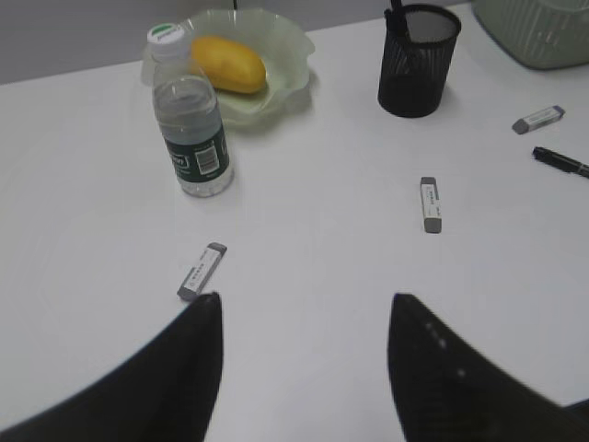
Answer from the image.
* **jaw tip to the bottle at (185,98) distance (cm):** 32
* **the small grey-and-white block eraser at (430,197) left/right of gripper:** right
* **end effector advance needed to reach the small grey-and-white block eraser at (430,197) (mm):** 337
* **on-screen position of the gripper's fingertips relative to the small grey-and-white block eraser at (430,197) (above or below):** below
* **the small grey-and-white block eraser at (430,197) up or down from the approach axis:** down
